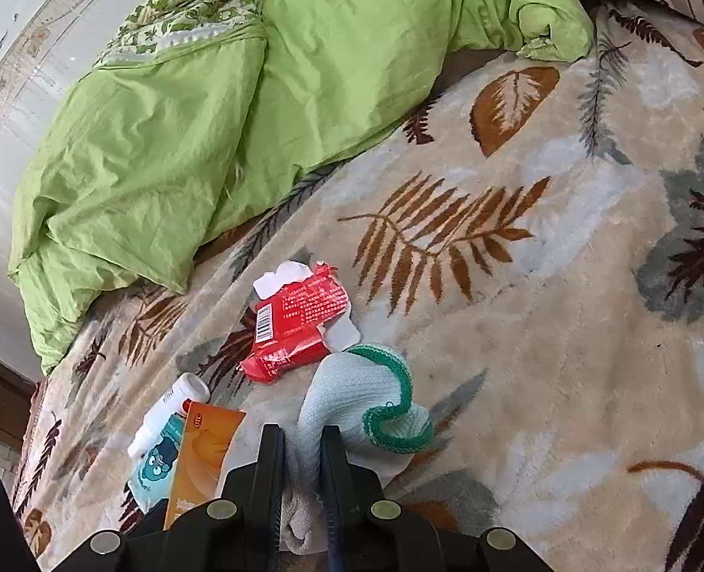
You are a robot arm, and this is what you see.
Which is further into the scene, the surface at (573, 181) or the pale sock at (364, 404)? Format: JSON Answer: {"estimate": "surface at (573, 181)"}
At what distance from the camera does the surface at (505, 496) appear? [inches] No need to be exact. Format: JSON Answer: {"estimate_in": 5}
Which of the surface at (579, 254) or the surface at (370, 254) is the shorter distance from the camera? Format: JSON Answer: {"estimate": "surface at (579, 254)"}
